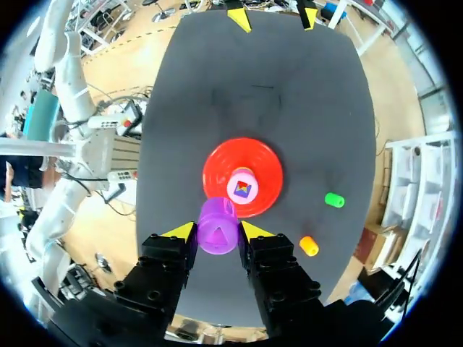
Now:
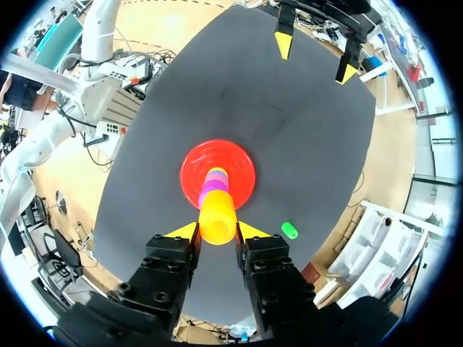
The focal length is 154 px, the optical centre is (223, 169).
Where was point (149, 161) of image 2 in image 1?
[170, 190]
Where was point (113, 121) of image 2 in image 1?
[122, 169]
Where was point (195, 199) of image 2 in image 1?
hidden
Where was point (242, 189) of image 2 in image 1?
[272, 178]
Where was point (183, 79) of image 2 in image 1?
[169, 100]
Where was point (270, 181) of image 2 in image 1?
[295, 159]
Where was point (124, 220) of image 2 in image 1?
hidden
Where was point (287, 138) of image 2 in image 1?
[292, 110]
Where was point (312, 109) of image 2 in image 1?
[301, 73]
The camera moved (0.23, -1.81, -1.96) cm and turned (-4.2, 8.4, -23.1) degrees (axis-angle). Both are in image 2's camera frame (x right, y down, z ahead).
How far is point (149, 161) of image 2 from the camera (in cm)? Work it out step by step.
Same point in image 1: (170, 190)
Lens distortion: too large to triangulate
Depth ≈ 36.1 cm
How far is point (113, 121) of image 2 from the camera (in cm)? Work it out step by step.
Same point in image 1: (122, 169)
Lens distortion: too large to triangulate
Depth ≈ 45.9 cm
